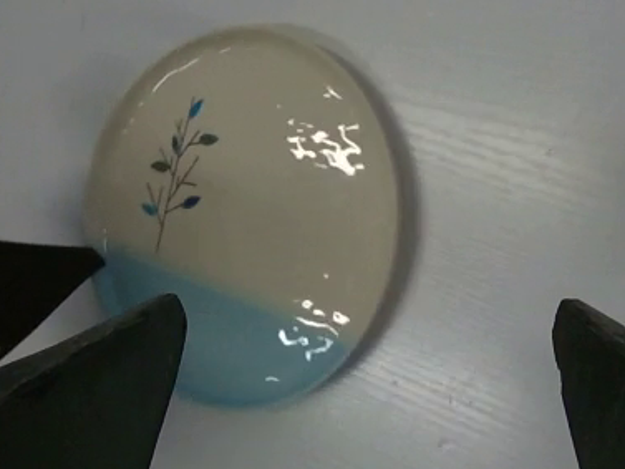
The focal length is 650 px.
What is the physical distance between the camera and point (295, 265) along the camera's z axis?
34.9cm

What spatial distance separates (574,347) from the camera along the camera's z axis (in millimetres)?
127

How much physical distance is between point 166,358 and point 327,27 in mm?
244

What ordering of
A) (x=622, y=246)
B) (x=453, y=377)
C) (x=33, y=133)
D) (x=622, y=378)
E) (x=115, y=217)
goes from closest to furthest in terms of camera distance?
1. (x=622, y=378)
2. (x=622, y=246)
3. (x=453, y=377)
4. (x=115, y=217)
5. (x=33, y=133)

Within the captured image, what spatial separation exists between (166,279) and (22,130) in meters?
0.159

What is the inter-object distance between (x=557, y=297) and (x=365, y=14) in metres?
0.171

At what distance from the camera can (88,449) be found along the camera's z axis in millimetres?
109

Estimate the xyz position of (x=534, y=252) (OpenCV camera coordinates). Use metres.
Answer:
(0.100, 0.008, 0.285)

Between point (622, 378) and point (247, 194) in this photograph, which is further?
point (247, 194)

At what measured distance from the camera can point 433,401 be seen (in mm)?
309

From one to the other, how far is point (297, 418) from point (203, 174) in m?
0.146

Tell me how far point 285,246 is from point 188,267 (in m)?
0.068

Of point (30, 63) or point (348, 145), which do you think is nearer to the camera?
point (348, 145)

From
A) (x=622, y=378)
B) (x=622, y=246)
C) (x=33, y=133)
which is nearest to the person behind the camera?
(x=622, y=378)

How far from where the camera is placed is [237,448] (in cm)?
36.8

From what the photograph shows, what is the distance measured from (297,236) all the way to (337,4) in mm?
123

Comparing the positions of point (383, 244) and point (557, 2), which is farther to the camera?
point (383, 244)

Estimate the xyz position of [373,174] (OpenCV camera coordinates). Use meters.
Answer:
(0.031, -0.030, 0.326)

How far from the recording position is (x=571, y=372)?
0.130m

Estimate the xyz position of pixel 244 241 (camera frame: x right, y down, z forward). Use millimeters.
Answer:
(-37, 4, 366)

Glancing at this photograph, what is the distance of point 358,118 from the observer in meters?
0.331

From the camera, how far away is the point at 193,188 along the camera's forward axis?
0.386m

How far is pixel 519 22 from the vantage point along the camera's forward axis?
290 mm
